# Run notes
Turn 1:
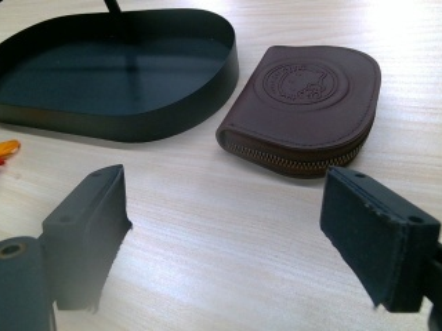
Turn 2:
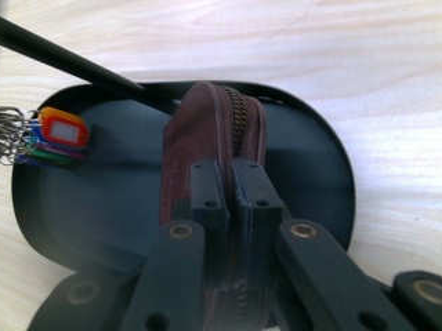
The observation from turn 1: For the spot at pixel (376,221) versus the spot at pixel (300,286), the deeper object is the spot at pixel (300,286).
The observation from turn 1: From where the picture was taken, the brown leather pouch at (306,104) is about 19cm away.
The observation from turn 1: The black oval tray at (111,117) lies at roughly 21cm from the camera.
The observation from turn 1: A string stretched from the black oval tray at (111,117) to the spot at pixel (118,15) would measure 16cm.
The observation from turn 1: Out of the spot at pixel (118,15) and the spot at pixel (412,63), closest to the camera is the spot at pixel (412,63).
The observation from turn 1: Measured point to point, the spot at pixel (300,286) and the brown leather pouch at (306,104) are 11cm apart.
